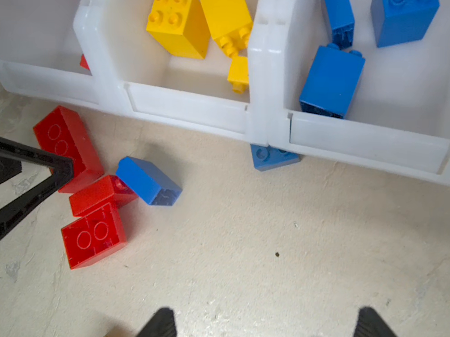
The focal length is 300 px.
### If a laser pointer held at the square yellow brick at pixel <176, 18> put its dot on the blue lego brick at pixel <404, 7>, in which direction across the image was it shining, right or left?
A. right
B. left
A

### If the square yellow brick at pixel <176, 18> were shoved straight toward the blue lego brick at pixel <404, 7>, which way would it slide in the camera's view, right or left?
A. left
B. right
B

